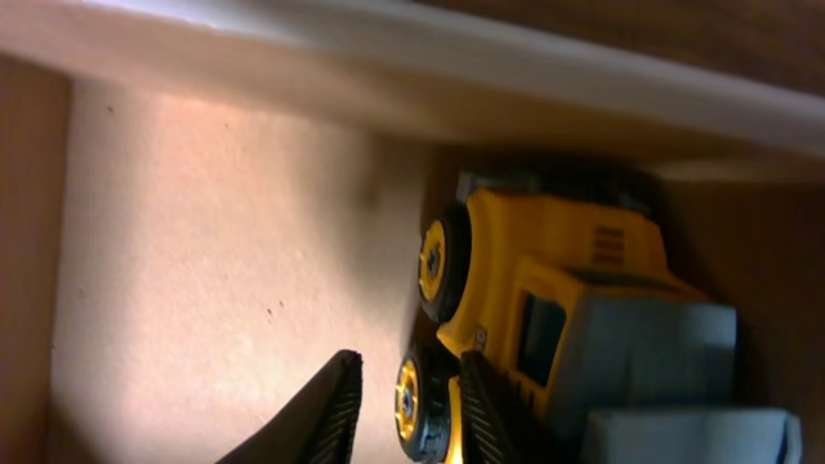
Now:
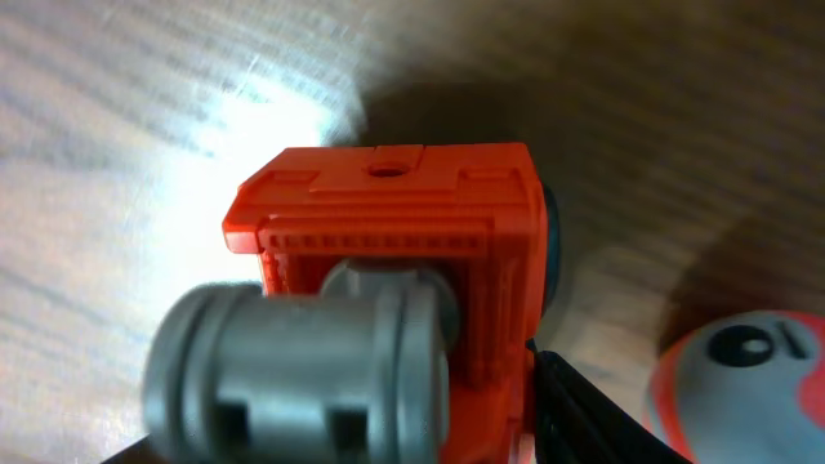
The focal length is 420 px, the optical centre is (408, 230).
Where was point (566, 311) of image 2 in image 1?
out of view
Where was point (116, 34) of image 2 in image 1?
out of view
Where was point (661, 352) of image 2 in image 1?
out of view
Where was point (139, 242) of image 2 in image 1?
out of view
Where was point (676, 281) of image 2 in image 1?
out of view
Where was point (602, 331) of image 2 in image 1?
out of view
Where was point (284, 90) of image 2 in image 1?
out of view
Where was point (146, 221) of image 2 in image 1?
out of view
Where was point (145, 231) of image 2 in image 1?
out of view
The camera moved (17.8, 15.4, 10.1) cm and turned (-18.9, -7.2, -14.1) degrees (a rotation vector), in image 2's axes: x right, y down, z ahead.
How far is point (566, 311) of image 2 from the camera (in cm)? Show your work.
In image 1: out of view, so can't triangulate
Depth by eye: about 12.2 cm
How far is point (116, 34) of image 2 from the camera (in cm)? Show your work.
In image 1: out of view, so can't triangulate
Depth by eye: about 10.1 cm
